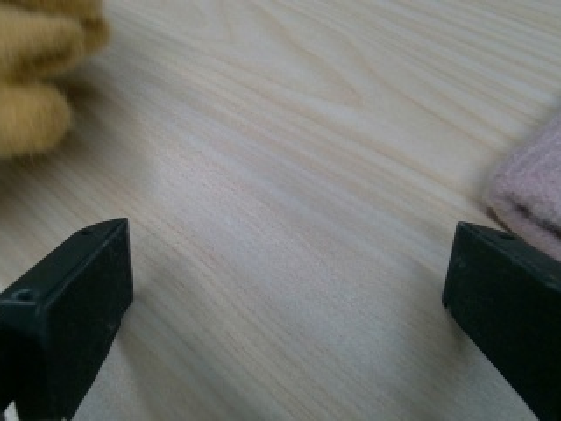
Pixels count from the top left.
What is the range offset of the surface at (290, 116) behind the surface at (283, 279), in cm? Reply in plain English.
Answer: The additional distance from the camera to the surface at (290, 116), beyond the surface at (283, 279), is 2.9 centimeters.
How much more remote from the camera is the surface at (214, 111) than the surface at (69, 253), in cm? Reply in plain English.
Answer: Depth-wise, the surface at (214, 111) exceeds the surface at (69, 253) by 6.5 centimeters.
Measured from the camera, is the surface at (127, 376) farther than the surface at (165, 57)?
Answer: No.
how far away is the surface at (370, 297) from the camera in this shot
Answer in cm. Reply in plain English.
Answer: Seen from the camera, the surface at (370, 297) lies at a depth of 10.3 centimeters.
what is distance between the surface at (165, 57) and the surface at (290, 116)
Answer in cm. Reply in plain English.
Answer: Taking depth into account, the surface at (165, 57) and the surface at (290, 116) are 5.5 centimeters apart.
